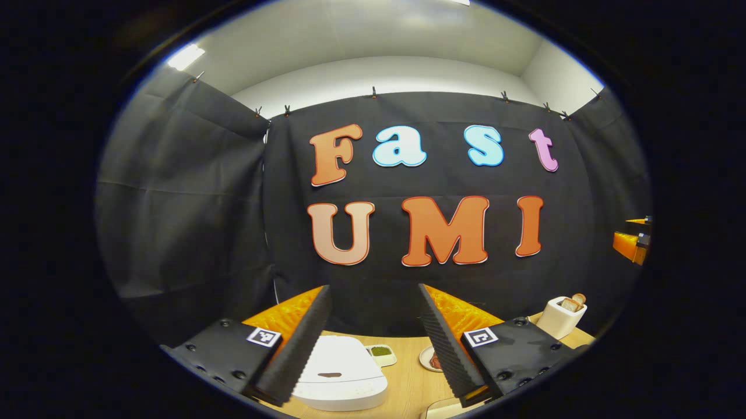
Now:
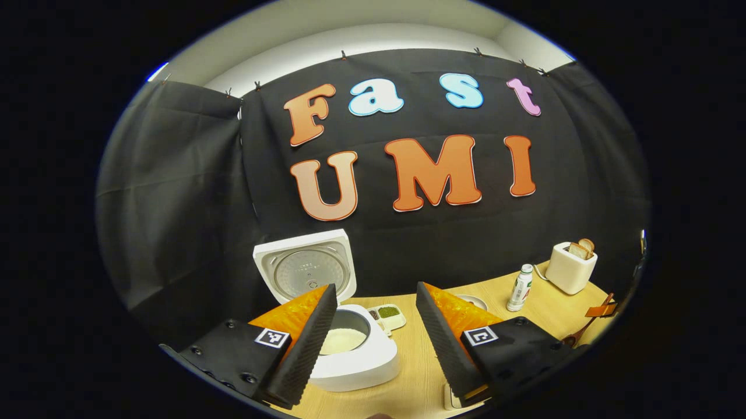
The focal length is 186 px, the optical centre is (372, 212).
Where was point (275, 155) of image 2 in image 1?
[294, 189]
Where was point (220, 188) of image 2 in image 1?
[236, 212]
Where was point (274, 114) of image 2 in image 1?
[299, 146]
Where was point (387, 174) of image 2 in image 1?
[400, 229]
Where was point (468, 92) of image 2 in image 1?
[490, 148]
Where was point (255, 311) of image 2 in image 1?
hidden
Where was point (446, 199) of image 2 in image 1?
[453, 259]
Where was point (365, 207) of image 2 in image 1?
[375, 257]
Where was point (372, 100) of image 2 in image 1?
[396, 150]
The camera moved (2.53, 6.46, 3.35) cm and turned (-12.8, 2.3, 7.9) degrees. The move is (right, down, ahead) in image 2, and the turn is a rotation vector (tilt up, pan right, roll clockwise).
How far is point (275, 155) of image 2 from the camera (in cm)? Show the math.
Same point in image 1: (294, 189)
Lens distortion: too large to triangulate
Depth ≈ 85.5 cm
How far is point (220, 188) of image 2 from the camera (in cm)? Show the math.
Same point in image 1: (236, 212)
Lens distortion: too large to triangulate
Depth ≈ 66.3 cm
